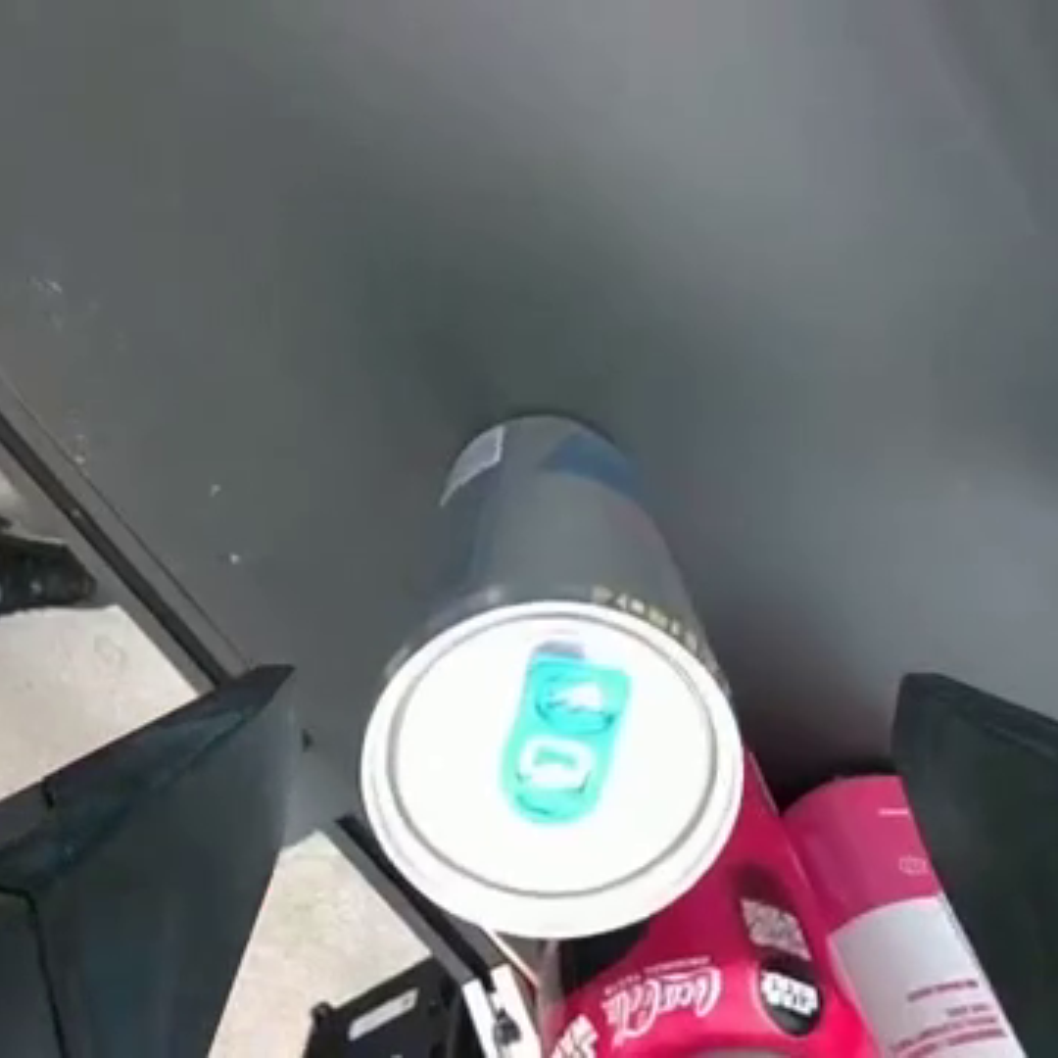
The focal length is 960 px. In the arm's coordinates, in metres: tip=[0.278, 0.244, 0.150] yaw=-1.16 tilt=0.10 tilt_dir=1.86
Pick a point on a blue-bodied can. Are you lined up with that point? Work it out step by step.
Blue-bodied can: at (551, 777)
Going straight down, the gripper lands at: (605, 603)
Offset right in the image ≈ -0.006 m
Offset up in the image ≈ -0.025 m
Image right, in the arm's axes = (cos(yaw), sin(yaw)) = (cos(-1.16), sin(-1.16)) = (0.399, -0.917)
Image up, in the arm's axes = (-sin(yaw), cos(yaw)) = (0.917, 0.399)
Move = offset right · image right + offset up · image up = -0.006 · (0.399, -0.917) + (-0.025) · (0.917, 0.399) = (-0.025, -0.004) m
Target = tip + move = (0.278, 0.244) + (-0.025, -0.004) = (0.253, 0.240) m
Distance to move = √((-0.025)² + (-0.004)²) = 0.025 m
Lined up (within 0.02 m)? 0.025 ≥ 0.02, so no
